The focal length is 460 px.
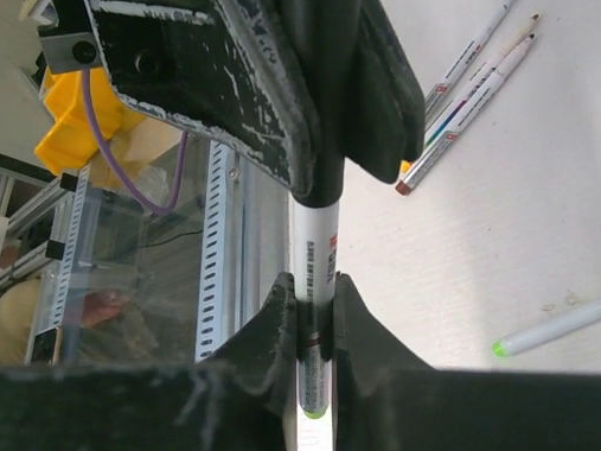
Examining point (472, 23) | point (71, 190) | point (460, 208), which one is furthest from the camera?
point (71, 190)

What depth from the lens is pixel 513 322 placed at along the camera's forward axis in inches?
9.82

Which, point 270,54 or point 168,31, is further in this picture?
point 168,31

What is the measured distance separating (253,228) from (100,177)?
0.43 metres

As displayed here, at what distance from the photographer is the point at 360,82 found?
78 mm

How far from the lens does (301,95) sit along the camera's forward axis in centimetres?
7.2

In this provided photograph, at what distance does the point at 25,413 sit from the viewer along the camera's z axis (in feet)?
0.11

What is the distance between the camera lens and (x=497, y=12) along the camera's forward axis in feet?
1.01

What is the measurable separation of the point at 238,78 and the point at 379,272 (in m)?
0.26

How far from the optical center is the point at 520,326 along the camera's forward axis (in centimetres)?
24.6

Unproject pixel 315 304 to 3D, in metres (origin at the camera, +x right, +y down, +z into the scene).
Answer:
(0.004, 0.019, 0.113)

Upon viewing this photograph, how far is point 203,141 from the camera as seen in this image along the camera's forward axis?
0.56 metres

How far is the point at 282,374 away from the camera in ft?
0.25

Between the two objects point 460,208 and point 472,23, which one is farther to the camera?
point 472,23

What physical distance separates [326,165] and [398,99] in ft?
0.06

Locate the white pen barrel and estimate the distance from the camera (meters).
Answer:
(314,248), 0.103 meters

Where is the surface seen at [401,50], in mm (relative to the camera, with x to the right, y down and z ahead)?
(18, -31, 81)
